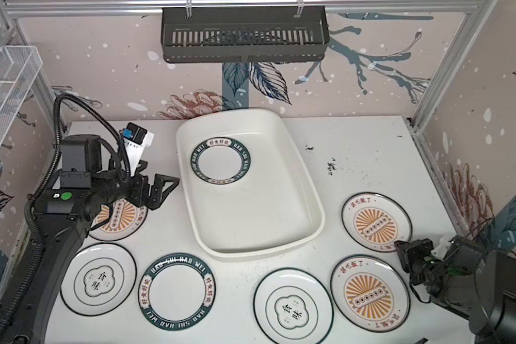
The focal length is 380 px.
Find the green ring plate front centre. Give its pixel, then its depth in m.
(177, 292), 0.882 m
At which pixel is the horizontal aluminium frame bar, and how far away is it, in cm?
(9, 3), 94.2 cm
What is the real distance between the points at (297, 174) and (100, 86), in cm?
65.6
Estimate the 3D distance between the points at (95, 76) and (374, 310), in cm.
98.4
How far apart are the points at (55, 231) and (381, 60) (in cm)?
99.0
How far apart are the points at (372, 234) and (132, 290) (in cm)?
61.7
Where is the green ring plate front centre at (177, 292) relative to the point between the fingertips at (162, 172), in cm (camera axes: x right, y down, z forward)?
2.1, 28.5, 9.0
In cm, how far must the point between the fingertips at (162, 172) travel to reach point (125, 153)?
14.4
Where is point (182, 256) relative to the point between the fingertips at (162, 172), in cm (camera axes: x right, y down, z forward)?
2.9, 21.4, 13.8
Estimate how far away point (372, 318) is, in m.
0.84
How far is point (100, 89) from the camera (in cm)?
117.2
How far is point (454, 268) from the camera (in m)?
0.74
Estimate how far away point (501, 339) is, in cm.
45.6
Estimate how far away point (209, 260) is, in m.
0.92
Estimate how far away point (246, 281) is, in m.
0.90
